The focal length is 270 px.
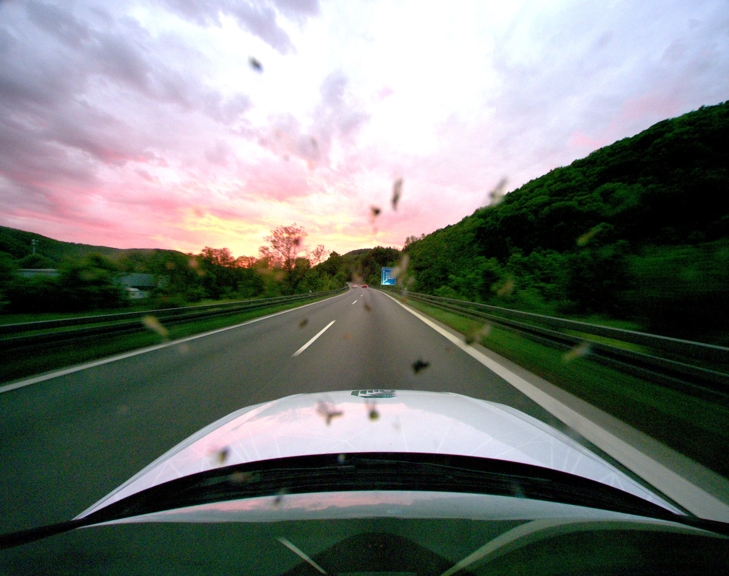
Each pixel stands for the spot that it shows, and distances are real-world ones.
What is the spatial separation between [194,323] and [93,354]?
4.06 metres

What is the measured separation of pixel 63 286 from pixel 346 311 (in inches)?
2434

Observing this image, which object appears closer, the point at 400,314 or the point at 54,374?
the point at 54,374

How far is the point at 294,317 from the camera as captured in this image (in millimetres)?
14915

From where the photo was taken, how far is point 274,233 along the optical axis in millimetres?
46542

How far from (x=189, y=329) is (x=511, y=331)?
1030 centimetres

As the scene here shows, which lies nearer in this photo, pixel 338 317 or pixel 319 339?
pixel 319 339

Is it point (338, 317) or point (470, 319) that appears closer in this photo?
point (470, 319)

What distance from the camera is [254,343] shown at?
7731 millimetres

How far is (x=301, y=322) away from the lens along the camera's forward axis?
40.8 feet

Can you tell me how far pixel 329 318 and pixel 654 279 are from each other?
13.5 m

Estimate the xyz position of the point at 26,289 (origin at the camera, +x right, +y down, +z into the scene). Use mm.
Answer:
(-57897, 459, 46078)

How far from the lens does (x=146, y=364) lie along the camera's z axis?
5.64 metres

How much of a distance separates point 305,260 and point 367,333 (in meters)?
43.3

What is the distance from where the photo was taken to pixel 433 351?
6.36 metres

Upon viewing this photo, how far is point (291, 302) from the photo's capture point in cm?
2313

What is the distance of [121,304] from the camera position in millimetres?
62216

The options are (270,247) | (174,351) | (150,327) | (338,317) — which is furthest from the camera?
(270,247)

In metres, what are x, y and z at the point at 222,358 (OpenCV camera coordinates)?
(-3.28, 1.58, 6.05)

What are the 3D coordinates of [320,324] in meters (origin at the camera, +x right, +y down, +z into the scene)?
(-2.06, 1.58, 11.44)

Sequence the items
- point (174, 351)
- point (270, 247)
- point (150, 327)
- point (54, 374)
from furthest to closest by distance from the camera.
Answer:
point (270, 247) → point (150, 327) → point (174, 351) → point (54, 374)

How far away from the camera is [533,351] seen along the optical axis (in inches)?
201

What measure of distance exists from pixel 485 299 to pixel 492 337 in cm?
1534
